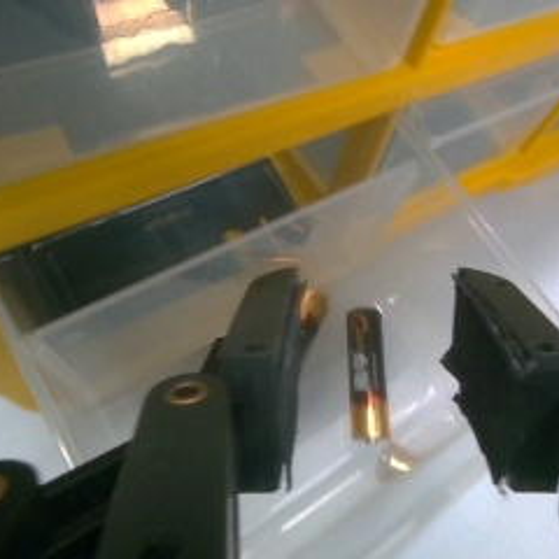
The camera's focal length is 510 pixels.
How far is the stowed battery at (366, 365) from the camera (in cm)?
18.9
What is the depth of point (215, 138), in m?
0.117
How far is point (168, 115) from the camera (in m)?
0.109
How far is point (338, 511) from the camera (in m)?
0.199
